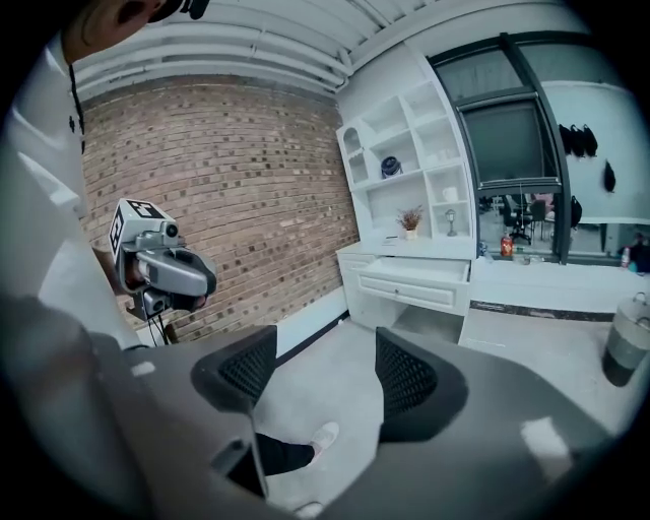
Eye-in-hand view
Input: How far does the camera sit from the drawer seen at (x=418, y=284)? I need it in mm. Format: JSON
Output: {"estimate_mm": 606}
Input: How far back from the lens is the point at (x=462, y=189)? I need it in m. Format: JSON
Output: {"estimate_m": 0.940}
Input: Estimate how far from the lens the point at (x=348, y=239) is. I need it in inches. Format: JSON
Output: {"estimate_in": 64.8}
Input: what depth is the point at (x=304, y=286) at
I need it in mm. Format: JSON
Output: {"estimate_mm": 1314}
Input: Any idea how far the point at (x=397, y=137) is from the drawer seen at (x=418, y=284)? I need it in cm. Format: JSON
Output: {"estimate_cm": 113.3}
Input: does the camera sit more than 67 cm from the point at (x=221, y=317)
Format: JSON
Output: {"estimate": true}
